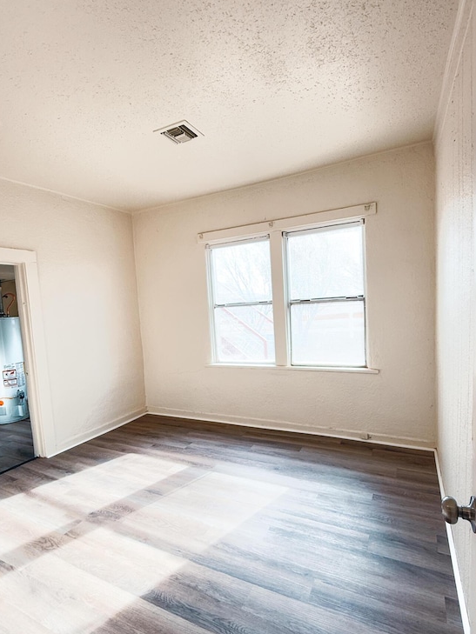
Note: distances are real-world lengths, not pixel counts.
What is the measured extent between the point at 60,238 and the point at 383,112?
3.19m

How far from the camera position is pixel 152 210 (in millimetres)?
4476

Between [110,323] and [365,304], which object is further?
[110,323]

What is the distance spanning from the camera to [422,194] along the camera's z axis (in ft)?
10.3

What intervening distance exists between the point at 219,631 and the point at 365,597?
0.72 m

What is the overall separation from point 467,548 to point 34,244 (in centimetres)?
398

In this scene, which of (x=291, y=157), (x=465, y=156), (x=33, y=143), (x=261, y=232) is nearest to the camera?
(x=465, y=156)

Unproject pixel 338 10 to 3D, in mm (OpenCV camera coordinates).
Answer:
(444, -1366, 1639)

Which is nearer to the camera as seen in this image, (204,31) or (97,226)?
(204,31)

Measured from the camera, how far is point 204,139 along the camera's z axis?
274 cm

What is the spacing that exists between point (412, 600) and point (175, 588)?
116 centimetres

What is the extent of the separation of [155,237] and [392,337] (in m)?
3.06

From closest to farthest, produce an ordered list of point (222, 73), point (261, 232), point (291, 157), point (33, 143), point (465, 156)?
point (465, 156) < point (222, 73) < point (33, 143) < point (291, 157) < point (261, 232)

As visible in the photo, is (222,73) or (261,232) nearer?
(222,73)

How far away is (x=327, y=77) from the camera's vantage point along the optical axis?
82.8 inches

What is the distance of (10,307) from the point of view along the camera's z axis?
560cm

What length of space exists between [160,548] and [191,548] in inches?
7.4

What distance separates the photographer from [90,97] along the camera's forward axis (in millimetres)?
2094

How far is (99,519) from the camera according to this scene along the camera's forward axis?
2.29 metres

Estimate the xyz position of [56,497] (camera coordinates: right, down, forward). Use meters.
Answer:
(-1.45, 1.45, 2.59)

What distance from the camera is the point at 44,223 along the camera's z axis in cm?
350

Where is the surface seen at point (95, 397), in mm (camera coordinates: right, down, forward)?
(-1712, 965, 3967)

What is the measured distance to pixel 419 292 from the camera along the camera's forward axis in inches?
125
